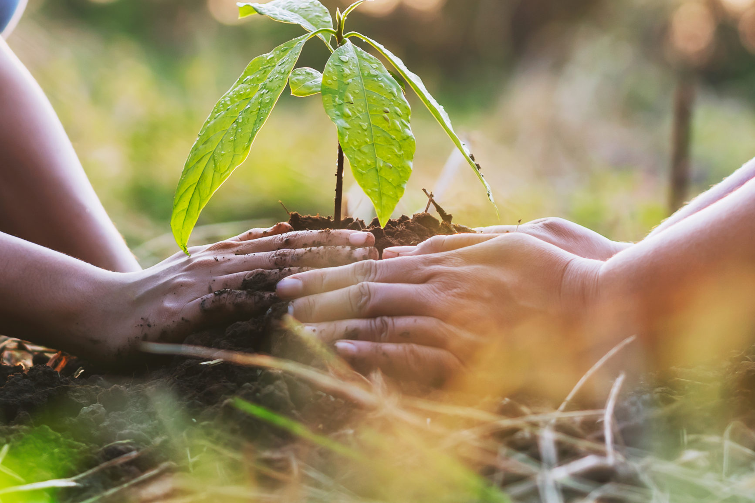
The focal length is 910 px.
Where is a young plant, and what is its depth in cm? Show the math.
Location: (342, 100)
Endpoints: (193, 145), (427, 89)
Size in the image = √((427 - 193)² + (145 - 89)²) = 241 px
Actual size ≈ 14.0 cm
Depth = focal length × actual size / size in the image = 910 × 14.0 / 241 = 52.9 cm
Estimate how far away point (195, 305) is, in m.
0.54
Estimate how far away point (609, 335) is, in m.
0.51
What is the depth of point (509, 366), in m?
0.52
